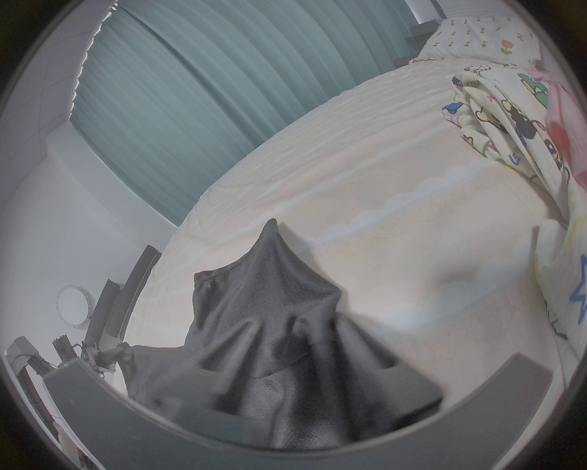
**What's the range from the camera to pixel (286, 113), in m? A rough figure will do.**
The depth is 0.99 m.

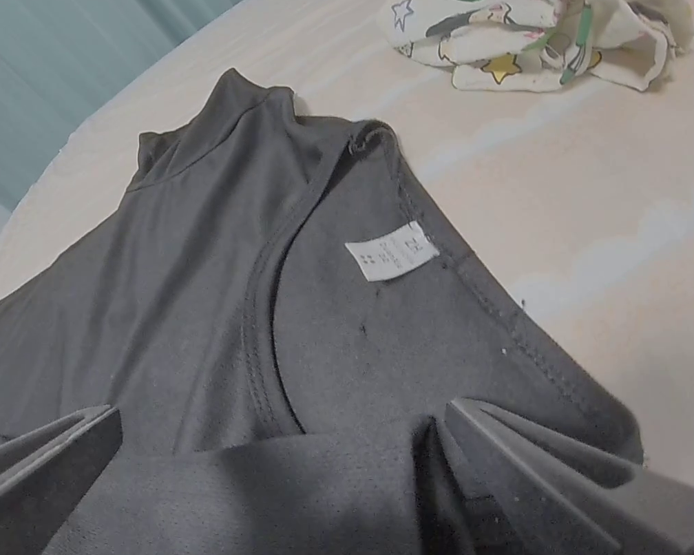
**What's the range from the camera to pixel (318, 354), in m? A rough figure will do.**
The depth is 0.14 m.

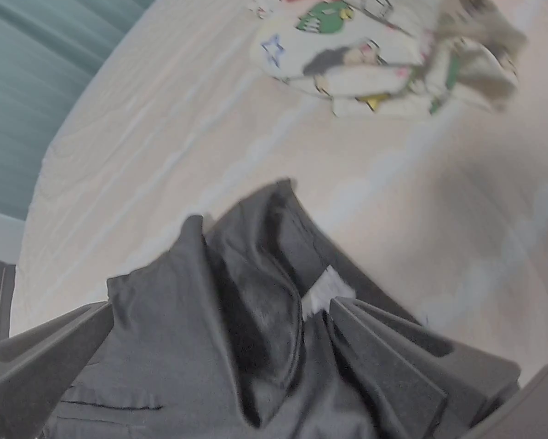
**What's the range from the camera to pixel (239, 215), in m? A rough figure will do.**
The depth is 0.16 m.

